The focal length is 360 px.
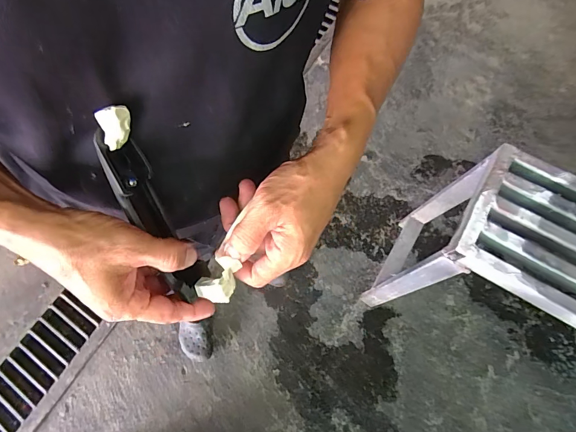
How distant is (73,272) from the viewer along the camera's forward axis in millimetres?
253

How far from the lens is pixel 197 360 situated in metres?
1.222

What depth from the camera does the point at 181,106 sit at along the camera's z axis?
0.251 metres

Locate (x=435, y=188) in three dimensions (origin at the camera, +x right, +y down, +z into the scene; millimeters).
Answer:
(611, -120, 1573)

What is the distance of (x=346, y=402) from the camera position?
1246 mm

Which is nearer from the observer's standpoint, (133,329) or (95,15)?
(95,15)

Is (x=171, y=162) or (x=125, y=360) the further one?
(x=125, y=360)

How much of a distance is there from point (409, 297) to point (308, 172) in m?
1.218

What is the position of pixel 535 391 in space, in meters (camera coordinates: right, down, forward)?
(0.819, 0.582, 1.322)

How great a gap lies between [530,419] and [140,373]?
1.306 m

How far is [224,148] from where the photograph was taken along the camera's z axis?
314 millimetres

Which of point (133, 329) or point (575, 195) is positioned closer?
point (575, 195)

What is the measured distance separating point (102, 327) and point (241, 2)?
1.335 meters

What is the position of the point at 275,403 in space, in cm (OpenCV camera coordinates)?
(-4.9, 62.4, 122.9)

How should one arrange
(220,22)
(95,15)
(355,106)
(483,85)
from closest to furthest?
1. (95,15)
2. (220,22)
3. (355,106)
4. (483,85)

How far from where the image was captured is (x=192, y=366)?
124.0cm

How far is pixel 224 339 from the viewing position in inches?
50.10

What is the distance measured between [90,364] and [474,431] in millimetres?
1300

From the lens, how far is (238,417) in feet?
3.988

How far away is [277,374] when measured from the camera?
4.117 ft

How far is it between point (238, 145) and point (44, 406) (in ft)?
4.476

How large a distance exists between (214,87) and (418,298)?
4.292ft

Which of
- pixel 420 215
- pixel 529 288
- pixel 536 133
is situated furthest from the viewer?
pixel 536 133
